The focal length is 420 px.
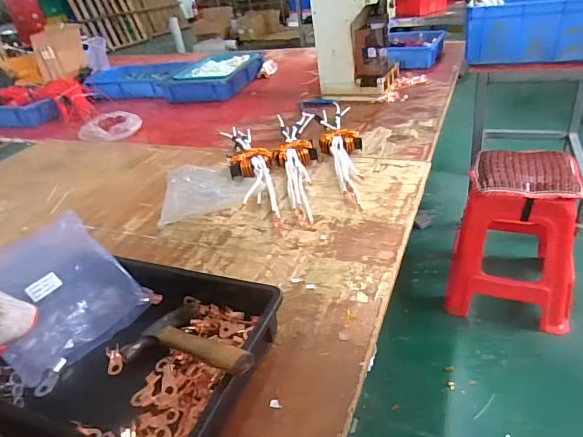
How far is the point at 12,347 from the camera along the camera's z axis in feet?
1.82

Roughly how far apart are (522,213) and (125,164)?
1.07 m

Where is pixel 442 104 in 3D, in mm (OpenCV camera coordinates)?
(409, -309, 1111)

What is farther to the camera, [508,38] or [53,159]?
[508,38]

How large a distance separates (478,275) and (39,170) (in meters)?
1.29

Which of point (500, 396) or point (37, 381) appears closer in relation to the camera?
point (37, 381)

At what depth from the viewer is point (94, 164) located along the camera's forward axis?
3.507 ft

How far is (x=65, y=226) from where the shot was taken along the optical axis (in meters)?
0.65

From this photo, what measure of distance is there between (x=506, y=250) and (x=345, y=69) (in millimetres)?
1007

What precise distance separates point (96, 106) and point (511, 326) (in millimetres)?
1551

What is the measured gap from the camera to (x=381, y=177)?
83.8 centimetres

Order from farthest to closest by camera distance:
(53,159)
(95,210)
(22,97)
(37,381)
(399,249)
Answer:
(22,97) → (53,159) → (95,210) → (399,249) → (37,381)

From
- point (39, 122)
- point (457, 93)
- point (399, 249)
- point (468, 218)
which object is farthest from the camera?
point (457, 93)

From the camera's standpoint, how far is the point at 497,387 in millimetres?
1141

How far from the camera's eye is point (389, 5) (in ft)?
4.17

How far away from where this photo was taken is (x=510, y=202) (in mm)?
1150

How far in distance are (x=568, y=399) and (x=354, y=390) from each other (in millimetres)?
1013

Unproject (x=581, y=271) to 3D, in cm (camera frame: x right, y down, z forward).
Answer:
(103.5, 18.9, 144.2)

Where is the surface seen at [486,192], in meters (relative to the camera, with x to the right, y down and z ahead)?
(0.559, -0.076, 1.172)

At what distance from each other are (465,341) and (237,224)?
2.900 ft

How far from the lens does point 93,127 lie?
1227 mm

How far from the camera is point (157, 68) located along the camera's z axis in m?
1.75

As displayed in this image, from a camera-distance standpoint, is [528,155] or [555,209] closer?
[555,209]
